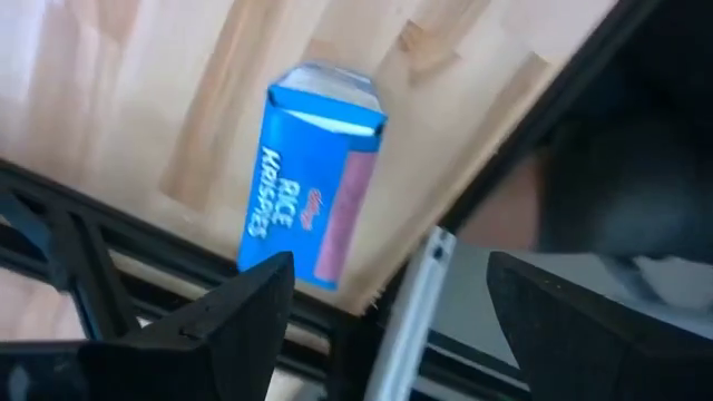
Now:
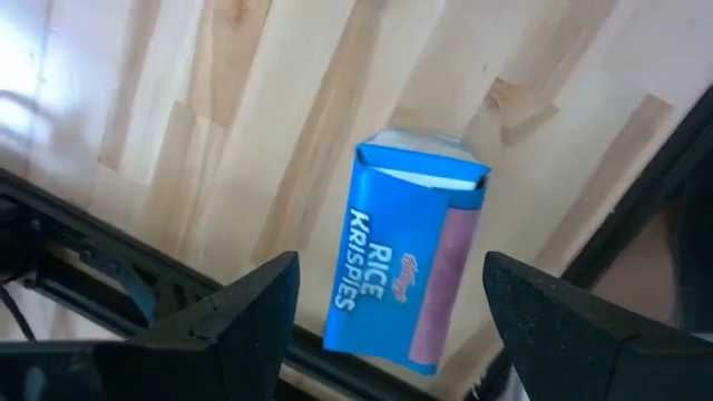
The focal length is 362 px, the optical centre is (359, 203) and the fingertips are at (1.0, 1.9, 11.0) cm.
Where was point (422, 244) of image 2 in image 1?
[326, 181]
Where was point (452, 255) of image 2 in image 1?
[353, 191]
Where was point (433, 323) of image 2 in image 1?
[335, 247]
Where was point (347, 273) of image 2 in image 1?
[259, 205]
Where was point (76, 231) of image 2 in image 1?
out of view
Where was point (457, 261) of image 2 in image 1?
[356, 196]
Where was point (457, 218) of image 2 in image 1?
[357, 160]
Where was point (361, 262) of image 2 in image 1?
[272, 195]
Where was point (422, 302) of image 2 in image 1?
[326, 230]
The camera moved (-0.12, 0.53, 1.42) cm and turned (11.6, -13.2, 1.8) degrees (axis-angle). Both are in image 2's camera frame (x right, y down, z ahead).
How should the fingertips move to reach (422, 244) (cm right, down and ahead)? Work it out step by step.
Same point in image 1: (326, 181)
Lens distortion: small
Without the rotation = (326, 181) rotated by (-11.6, 13.2, -1.8) degrees = (411, 255)
Parallax in x = 411 - 422 = -11 px
Pixels from centre = 411 - 359 = 52 px
Depth = (focal length * move right - pixels from centre * move ahead) / parallax = (362 * (-0.12) - 52 * 1.42) / (-11) = (-43.44 - 73.84) / (-11) = -117.28 / (-11) = 10.7 cm
Right of the camera = (x - centre x) * depth / focal length = (422 - 359) * 10.7 / 362 = 1.9 cm
Down from the camera = (y - centre y) * depth / focal length = (244 - 203) * 10.7 / 362 = 1.2 cm
Offset = (right, down, depth) - fingertips = (1.9, 1.2, 10.7) - (1.0, 1.9, 11.0) = (0.9, -0.7, -0.3) cm
Between the fingers? yes
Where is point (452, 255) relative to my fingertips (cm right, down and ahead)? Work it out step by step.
Same point in image 1: (353, 191)
Lens distortion: small
Without the rotation = (353, 191) rotated by (-11.6, 13.2, -1.8) degrees = (439, 265)
Parallax in x = 439 - 452 = -13 px
Pixels from centre = 439 - 359 = 80 px
Depth = (focal length * move right - pixels from centre * move ahead) / parallax = (362 * (-0.12) - 80 * 1.42) / (-13) = (-43.44 - 113.6) / (-13) = -157.04 / (-13) = 12.1 cm
Right of the camera = (x - centre x) * depth / focal length = (452 - 359) * 12.1 / 362 = 3.1 cm
Down from the camera = (y - centre y) * depth / focal length = (255 - 203) * 12.1 / 362 = 1.7 cm
Offset = (right, down, depth) - fingertips = (3.1, 1.7, 12.1) - (1.0, 1.9, 11.0) = (2.1, -0.2, 1.1) cm
Between the fingers? maybe
